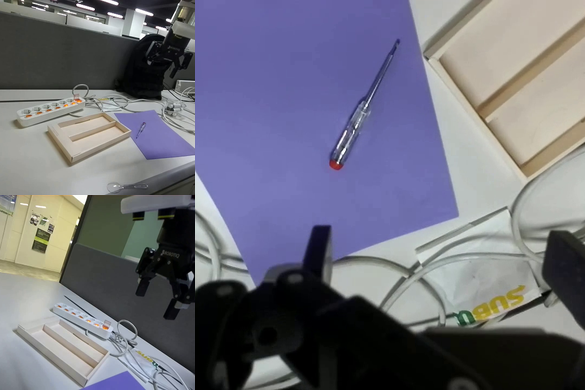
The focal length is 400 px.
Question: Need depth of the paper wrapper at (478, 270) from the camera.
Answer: 20.3 in

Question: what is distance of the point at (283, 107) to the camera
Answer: 15.5 in

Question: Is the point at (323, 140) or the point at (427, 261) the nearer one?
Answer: the point at (323, 140)

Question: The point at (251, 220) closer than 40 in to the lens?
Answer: yep

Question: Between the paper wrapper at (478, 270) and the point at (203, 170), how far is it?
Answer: 13.8 in

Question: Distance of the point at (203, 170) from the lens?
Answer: 16.2 in

